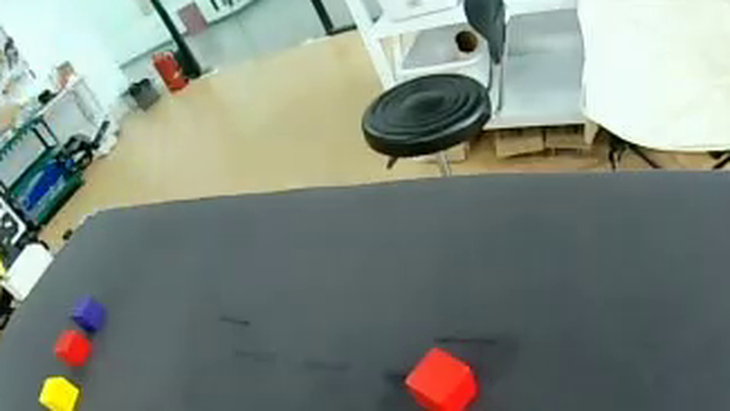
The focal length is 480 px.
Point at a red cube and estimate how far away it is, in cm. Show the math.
Position in the image: (445, 385)
Edges: (421, 405), (464, 363)
Size in pixels = sqrt((464 - 421)^2 + (405 - 363)^2) = 60 px
True size: about 3.7 cm
Distance from the camera = focal length * true size / size in pixels = 480 * 3.7 / 60 = 29.6 cm
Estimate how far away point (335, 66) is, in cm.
296.3
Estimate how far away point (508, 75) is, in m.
1.679
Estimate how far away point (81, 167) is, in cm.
391.7
